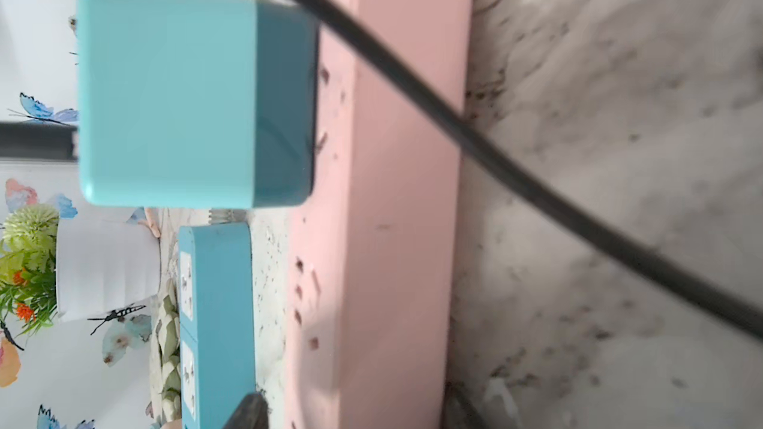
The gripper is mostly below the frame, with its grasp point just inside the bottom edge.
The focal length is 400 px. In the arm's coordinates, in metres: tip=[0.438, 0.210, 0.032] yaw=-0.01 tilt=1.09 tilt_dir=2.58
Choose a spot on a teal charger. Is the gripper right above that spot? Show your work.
Teal charger: at (168, 94)
Going straight down, the gripper lands at: (344, 418)
Offset right in the image ≈ 0.003 m
Offset up in the image ≈ 0.066 m
Image right, in the arm's axes = (cos(yaw), sin(yaw)) = (cos(-0.01), sin(-0.01)) = (1.000, -0.010)
Image up, in the arm's axes = (-sin(yaw), cos(yaw)) = (0.010, 1.000)
Move = offset right × image right + offset up × image up = 0.003 × (1.000, -0.010) + 0.066 × (0.010, 1.000) = (0.004, 0.066) m
New position = tip + move = (0.438, 0.210) + (0.004, 0.066) = (0.442, 0.276) m
Length of the move = √(0.004² + 0.066²) = 0.066 m
Lined up (within 0.02 m)? 0.066 ≥ 0.02, so no
